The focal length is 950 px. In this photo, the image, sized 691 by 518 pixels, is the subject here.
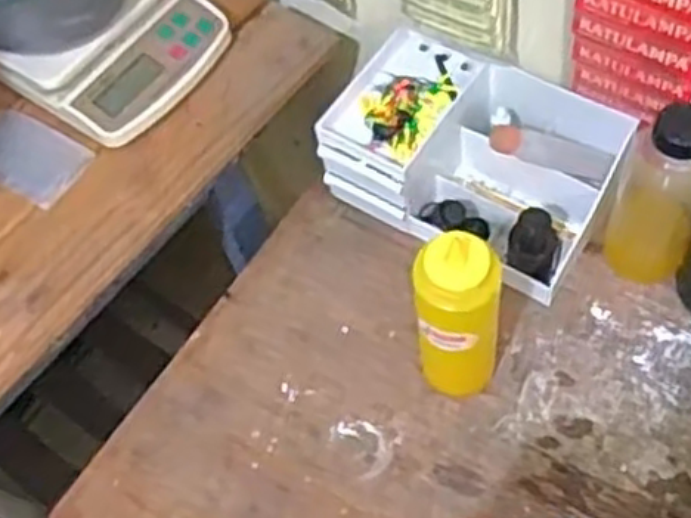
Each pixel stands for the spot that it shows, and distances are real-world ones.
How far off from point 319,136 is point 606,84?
24.0 centimetres

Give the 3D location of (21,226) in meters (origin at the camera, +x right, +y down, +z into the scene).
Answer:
(-0.260, -0.028, 0.796)

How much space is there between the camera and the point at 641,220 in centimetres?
74.8

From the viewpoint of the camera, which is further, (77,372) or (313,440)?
(77,372)

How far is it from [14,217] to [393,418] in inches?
13.76

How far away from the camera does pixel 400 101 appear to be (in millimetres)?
805

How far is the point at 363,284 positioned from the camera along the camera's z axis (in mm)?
818

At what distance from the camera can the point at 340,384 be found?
784 millimetres

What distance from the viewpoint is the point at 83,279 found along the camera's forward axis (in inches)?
30.25

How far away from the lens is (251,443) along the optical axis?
76.7 cm

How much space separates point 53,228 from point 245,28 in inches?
9.69

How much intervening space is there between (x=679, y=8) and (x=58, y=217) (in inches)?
20.05

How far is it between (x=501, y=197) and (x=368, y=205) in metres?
0.12

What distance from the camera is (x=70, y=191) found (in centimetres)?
80.1

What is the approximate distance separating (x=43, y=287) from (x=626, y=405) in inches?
18.49

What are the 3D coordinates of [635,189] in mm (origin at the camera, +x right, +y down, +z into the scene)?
(232, -55, 734)

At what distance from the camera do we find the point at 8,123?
33.09 inches

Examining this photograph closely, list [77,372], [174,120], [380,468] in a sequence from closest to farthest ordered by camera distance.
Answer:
[380,468] < [174,120] < [77,372]

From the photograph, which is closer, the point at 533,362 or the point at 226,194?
the point at 533,362

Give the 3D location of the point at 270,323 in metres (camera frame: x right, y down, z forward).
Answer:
(-0.060, 0.053, 0.812)

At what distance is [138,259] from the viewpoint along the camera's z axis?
0.80 m

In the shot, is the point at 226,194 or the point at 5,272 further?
the point at 226,194

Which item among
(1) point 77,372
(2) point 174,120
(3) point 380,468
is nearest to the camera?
(3) point 380,468
